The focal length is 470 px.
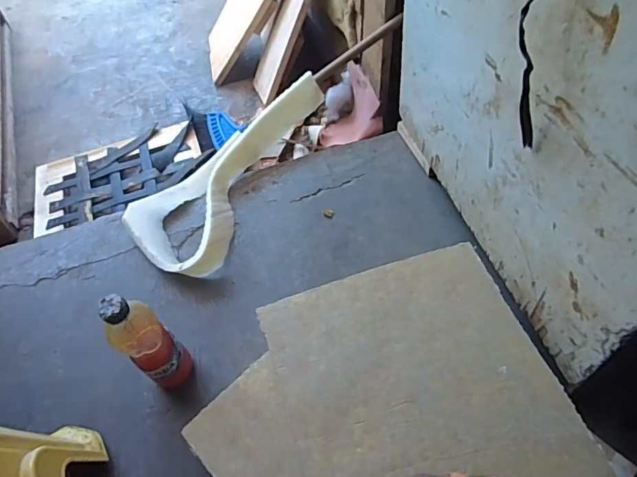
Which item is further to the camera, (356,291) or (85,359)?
(85,359)

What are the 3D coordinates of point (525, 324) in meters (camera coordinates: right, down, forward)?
(0.303, 0.126, 0.679)

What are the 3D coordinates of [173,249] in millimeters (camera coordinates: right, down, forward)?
(-259, 20, 833)

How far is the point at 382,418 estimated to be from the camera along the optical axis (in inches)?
20.93

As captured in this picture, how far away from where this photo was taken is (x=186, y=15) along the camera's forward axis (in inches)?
59.04

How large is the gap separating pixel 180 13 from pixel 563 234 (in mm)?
1425

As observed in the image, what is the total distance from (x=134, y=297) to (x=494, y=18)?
26.42 inches

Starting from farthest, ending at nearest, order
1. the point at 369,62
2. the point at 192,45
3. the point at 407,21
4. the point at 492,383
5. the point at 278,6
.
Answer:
1. the point at 192,45
2. the point at 278,6
3. the point at 369,62
4. the point at 407,21
5. the point at 492,383

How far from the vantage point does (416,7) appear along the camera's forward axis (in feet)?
2.40

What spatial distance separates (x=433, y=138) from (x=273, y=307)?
42.5cm

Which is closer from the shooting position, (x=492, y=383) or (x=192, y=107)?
(x=492, y=383)

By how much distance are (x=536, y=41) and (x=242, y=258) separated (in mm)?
544

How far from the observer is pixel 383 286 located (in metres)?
0.64

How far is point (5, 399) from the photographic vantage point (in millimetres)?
687

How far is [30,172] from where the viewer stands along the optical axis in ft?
3.75

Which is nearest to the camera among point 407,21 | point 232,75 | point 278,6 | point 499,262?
point 499,262

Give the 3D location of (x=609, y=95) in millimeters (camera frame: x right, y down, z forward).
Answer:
(258, -127, 413)

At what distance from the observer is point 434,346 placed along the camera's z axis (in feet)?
1.90

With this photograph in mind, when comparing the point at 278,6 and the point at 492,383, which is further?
the point at 278,6

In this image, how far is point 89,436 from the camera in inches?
25.33

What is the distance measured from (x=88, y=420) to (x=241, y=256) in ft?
1.11

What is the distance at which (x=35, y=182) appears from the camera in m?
1.09

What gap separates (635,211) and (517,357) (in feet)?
0.74
